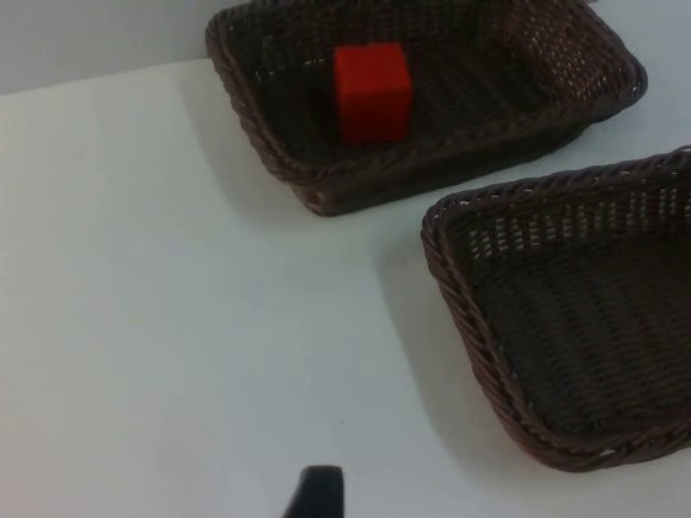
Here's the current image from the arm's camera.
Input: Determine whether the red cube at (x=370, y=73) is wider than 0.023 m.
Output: Yep.
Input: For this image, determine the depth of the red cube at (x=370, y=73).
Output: 0.537 m.
